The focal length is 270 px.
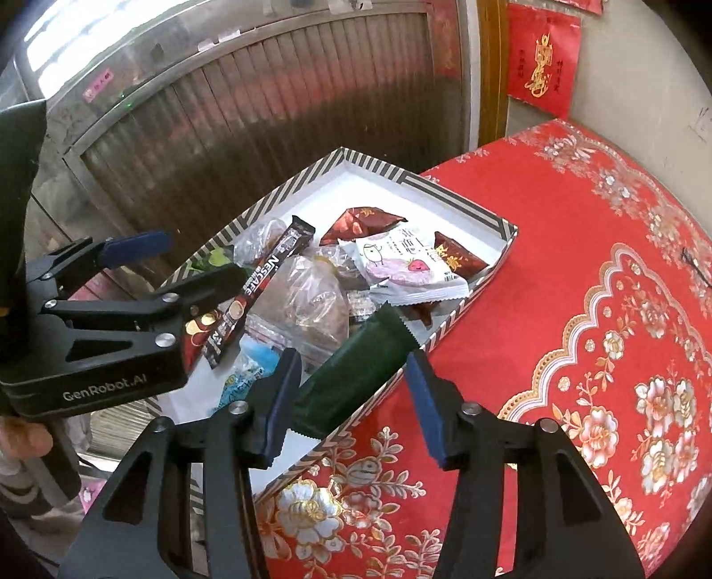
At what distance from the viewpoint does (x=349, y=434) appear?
17.0cm

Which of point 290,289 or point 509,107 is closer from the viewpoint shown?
point 290,289

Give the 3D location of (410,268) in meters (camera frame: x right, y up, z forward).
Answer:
(0.036, 0.014, 0.167)

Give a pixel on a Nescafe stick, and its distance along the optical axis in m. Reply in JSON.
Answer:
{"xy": [263, 285], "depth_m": 0.205}

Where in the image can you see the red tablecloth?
(600, 311)

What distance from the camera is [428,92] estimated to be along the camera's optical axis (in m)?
0.430

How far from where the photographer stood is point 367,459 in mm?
158

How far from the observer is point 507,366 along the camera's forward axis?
0.171 metres

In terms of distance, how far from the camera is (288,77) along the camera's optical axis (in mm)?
295

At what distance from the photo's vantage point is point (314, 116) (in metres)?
0.364

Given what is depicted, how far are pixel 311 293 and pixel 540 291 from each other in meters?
0.186

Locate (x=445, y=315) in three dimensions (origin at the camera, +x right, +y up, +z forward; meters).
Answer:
(0.069, -0.018, 0.197)

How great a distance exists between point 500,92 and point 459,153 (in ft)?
0.683

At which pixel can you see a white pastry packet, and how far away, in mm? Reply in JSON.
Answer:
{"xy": [410, 267], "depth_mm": 168}

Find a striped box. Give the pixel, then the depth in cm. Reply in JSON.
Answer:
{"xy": [447, 198], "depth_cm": 22.6}

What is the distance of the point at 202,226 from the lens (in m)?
0.381

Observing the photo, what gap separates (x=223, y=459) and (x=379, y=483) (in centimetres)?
13.4

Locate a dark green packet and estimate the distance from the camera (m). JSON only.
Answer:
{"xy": [356, 369], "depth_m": 0.144}

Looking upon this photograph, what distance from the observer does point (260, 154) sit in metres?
0.361

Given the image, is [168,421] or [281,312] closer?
[168,421]

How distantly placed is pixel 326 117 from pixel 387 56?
0.161m

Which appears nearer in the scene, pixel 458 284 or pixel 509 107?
pixel 458 284
